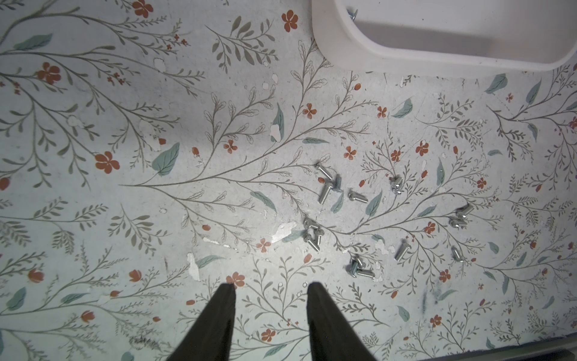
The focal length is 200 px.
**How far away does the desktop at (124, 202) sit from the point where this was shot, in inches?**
It's roughly 7.3 in from the lens.

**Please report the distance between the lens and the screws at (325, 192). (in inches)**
Looks like 8.6 in.

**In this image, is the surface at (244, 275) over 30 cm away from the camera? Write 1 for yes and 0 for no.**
0

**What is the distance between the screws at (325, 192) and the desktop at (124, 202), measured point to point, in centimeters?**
I get 19.3 cm.

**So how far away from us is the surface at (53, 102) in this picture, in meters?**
Close to 0.165 m.

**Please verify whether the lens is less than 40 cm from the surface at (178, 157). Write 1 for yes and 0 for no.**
1

